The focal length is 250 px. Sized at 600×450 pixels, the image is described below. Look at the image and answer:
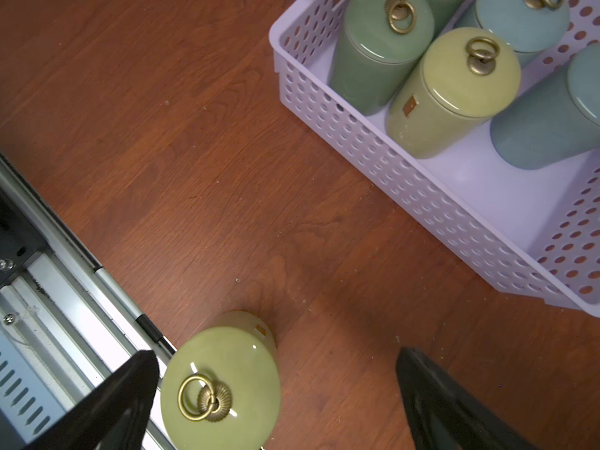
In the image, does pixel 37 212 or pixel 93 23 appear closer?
pixel 37 212

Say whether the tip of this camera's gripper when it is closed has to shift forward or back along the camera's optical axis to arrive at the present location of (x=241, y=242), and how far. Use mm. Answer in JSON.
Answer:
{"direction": "forward", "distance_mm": 167}

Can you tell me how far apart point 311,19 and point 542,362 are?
0.390 meters

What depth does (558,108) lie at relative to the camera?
241 millimetres

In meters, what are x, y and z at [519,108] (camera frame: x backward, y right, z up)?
(-0.276, 0.223, 0.112)

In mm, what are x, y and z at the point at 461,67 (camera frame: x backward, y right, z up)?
(-212, 129, 118)

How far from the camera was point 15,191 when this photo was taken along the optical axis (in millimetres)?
241

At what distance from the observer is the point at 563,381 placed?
0.898ft

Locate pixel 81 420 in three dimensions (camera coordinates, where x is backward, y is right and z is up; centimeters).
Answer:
(-6.0, -5.5, -4.6)

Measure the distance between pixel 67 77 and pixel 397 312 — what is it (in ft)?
1.441

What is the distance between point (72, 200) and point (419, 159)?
380 millimetres

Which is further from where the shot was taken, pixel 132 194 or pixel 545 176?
pixel 545 176

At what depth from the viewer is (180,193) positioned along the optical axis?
26.3 cm

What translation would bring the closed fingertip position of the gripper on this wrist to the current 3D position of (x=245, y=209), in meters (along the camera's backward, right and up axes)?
(-0.173, -0.053, 0.065)

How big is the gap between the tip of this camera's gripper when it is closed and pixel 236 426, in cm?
9.7

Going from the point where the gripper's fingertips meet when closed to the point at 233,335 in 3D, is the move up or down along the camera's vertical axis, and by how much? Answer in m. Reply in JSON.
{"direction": "down", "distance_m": 0.019}

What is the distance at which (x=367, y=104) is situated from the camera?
27.5 cm

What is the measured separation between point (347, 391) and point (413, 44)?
0.980ft

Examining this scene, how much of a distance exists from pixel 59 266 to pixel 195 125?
195 millimetres

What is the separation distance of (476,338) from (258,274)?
0.230 metres

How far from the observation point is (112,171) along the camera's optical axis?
10.13 inches

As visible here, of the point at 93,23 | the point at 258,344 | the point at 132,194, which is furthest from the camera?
the point at 93,23

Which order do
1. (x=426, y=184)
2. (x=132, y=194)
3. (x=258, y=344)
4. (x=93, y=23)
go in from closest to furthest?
(x=258, y=344)
(x=426, y=184)
(x=132, y=194)
(x=93, y=23)

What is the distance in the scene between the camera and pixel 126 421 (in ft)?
0.250

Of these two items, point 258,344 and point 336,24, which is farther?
point 336,24

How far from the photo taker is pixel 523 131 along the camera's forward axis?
0.273 m

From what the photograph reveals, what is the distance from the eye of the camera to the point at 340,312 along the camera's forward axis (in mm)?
262
